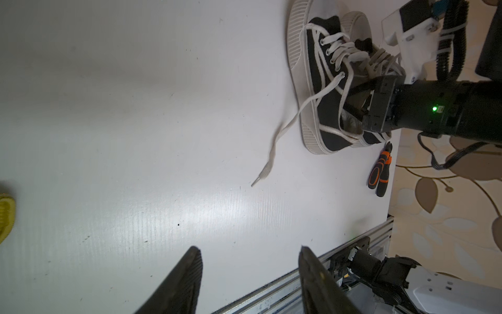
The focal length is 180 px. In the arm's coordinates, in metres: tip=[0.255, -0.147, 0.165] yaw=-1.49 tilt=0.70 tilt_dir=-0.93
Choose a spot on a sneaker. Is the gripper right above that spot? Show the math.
Sneaker: at (328, 64)
Going straight down, the gripper lands at: (180, 187)
Gap right in the picture ≈ 0.223 m
Gap up in the picture ≈ 0.163 m
Picture right, in the arm's axes = (cos(yaw), sin(yaw)) = (cos(-1.49), sin(-1.49)) = (0.081, -0.997)
Picture up, in the arm's axes = (-sin(yaw), cos(yaw)) = (0.997, 0.081)
Move = gap right × picture right + gap up × picture up = 0.223 × (0.081, -0.997) + 0.163 × (0.997, 0.081) = (0.181, -0.209) m
New position = tip + move = (0.255, -0.147) + (0.181, -0.209) = (0.436, -0.356) m
Length of the move = √(0.181² + (-0.209)²) = 0.276 m
Lined up (within 0.02 m)? 0.276 ≥ 0.02, so no
